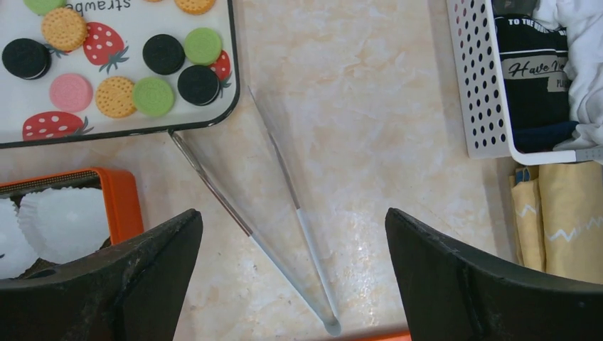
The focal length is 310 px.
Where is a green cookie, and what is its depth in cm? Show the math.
Position in the image: (202, 42)
Opposite edges: (184, 46), (221, 46)
Apparent size = 221 − 184 = 37 px
Real size ≈ 4.4 cm
Depth = focal length × real size ÷ apparent size = 310 × 4.4 ÷ 37 = 36.9 cm
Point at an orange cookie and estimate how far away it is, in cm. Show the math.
Position in the image: (114, 91)
Opposite edges: (113, 76), (116, 118)
Apparent size = √((116 − 113)² + (118 − 76)²) = 42 px
Real size ≈ 4.8 cm
Depth = focal length × real size ÷ apparent size = 310 × 4.8 ÷ 42 = 35.4 cm
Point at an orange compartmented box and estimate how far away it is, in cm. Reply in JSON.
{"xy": [114, 181], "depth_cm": 31.0}
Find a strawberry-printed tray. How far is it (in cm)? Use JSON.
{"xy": [134, 19], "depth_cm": 36.5}
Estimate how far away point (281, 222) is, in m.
0.361
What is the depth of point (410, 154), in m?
0.371
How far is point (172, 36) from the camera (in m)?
0.354
